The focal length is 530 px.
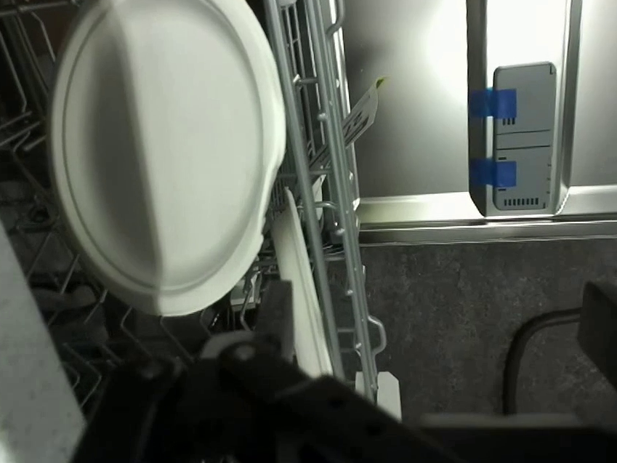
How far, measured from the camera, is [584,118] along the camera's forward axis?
70.3 cm

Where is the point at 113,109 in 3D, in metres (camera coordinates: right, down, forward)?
(-0.110, -0.069, 0.305)

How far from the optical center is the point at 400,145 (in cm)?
77.6

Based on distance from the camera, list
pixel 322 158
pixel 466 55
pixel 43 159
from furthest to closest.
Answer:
1. pixel 466 55
2. pixel 43 159
3. pixel 322 158

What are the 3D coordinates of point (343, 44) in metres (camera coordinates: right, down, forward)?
(0.048, -0.257, 0.733)

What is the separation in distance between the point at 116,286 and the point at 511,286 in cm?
90.5

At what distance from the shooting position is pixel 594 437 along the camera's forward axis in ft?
0.300

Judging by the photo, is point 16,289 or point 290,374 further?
point 16,289

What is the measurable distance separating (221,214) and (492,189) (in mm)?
570

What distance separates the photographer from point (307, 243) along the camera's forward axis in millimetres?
287

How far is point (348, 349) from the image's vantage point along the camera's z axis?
0.333 metres

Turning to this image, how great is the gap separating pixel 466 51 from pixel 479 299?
53.6cm

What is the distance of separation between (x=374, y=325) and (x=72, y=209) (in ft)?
0.685

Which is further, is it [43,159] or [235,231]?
[43,159]

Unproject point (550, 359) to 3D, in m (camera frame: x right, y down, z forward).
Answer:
(0.507, 0.268, 1.098)

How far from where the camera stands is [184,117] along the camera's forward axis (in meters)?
0.274

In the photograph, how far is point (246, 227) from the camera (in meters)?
0.242

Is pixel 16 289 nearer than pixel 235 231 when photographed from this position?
Yes

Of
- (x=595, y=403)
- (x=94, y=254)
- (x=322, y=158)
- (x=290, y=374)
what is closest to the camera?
(x=290, y=374)

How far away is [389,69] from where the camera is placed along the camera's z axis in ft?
2.407

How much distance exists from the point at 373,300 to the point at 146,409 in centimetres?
102.8

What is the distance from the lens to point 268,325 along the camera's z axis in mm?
129

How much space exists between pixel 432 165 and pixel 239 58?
0.579 metres
